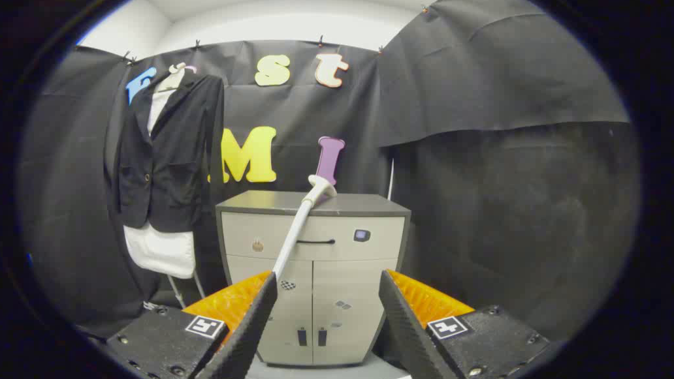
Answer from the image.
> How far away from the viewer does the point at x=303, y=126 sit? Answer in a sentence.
The point at x=303, y=126 sits about 1.014 metres away.
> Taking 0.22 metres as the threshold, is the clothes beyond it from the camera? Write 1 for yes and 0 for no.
1
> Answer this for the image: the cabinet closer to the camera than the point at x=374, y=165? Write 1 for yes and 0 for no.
1
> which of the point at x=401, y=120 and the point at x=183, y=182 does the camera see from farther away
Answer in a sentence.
The point at x=401, y=120 is further.
